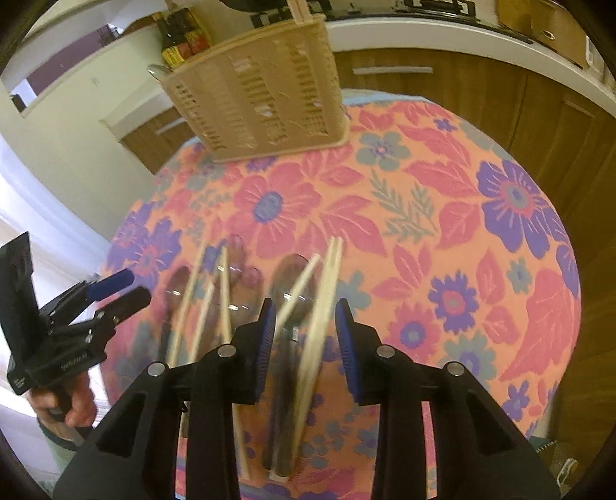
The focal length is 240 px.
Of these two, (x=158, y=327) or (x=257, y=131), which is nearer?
(x=158, y=327)

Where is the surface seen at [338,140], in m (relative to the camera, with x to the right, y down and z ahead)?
(0.035, -0.123, 0.244)

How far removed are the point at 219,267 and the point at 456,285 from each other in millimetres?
204

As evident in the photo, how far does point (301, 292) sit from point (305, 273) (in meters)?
0.015

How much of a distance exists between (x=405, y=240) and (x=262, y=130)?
0.190 meters

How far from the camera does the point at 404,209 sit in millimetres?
190

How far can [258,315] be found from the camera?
0.181m

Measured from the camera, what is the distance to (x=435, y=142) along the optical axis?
217mm

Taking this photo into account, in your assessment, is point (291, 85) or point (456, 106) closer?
point (291, 85)

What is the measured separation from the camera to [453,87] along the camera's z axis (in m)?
0.305

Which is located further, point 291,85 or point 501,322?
point 291,85

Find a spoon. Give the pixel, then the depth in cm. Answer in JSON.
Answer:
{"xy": [291, 276], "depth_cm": 18.3}

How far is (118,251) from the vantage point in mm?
283

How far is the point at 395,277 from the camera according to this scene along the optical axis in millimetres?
167

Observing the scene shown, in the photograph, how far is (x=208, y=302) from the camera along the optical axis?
0.196 meters

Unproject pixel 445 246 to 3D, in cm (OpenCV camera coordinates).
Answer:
(11.0, -0.3, 16.6)

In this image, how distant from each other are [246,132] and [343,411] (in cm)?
28.6

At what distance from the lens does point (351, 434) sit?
123mm
